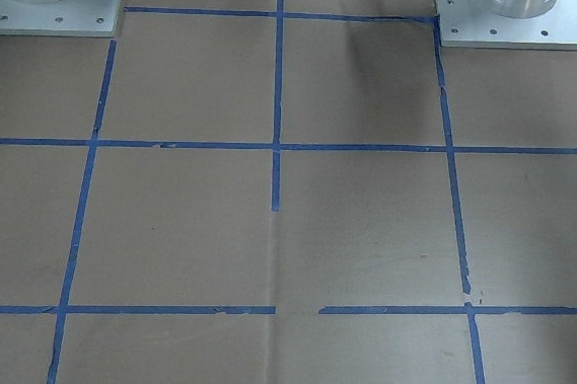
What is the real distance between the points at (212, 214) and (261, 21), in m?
0.343
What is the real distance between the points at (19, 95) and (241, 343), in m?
0.487
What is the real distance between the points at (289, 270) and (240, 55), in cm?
35.6
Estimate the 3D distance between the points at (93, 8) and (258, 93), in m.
0.292
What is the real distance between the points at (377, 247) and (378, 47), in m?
0.341
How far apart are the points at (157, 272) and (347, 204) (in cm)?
25.8
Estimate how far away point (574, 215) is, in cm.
94.3
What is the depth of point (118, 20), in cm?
107.0
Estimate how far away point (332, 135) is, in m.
0.986
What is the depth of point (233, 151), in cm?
95.8
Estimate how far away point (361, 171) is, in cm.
95.3
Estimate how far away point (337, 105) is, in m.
1.012
